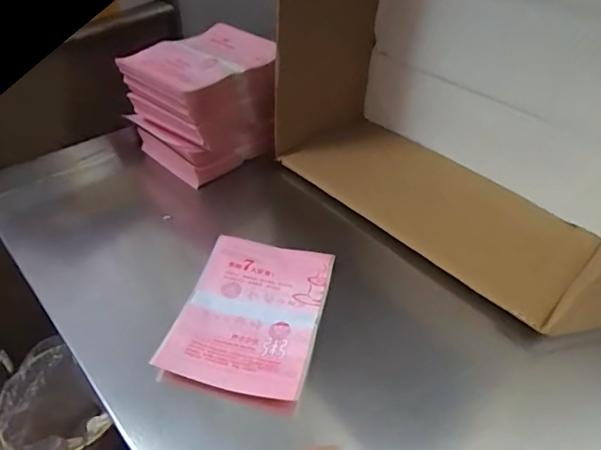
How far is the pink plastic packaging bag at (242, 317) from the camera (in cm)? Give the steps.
Edge pixels: (261, 243), (222, 390)
Real span ≈ 14.0 cm
Span in pixels = √((261 - 222)² + (390 - 243)²) = 152 px
Focal length ≈ 440 px
Distance = focal length · real span / span in pixels = 440 · 14.0 / 152 = 40.5 cm
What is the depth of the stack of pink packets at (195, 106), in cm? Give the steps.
Edge pixels: (195, 35), (196, 189)
Real span ≈ 19.7 cm
Span in pixels = √((196 - 195)² + (189 - 35)²) = 154 px
Distance = focal length · real span / span in pixels = 440 · 19.7 / 154 = 56.3 cm
